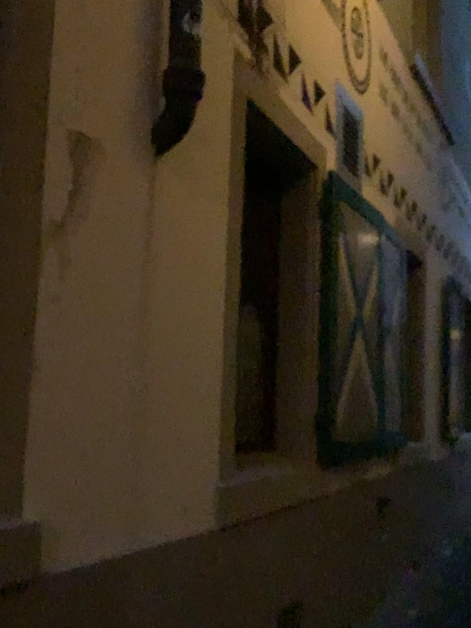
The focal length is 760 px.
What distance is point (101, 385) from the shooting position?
211 cm

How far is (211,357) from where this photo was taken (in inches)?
108

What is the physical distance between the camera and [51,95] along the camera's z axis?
1.93m

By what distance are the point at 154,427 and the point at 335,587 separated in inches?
82.8

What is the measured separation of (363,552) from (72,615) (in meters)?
2.95

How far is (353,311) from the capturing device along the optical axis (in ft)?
13.8

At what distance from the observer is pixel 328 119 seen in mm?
4138

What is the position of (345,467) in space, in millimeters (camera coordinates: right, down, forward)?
(609, 845, 4192)

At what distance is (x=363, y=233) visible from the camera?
4.42 m

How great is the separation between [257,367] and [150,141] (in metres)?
1.86

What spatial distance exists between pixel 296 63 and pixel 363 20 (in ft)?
4.79

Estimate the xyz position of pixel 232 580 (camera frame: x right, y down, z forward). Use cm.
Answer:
(-1, 100, 283)

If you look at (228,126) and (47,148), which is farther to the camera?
(228,126)

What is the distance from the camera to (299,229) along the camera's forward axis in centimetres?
393

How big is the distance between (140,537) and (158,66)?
4.69 feet

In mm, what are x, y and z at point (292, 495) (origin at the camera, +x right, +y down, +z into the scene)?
(257, 816, 3409)

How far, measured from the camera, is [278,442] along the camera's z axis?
3807mm

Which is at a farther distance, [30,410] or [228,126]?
[228,126]

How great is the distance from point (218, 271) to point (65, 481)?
1.08 m

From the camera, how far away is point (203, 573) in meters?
2.62
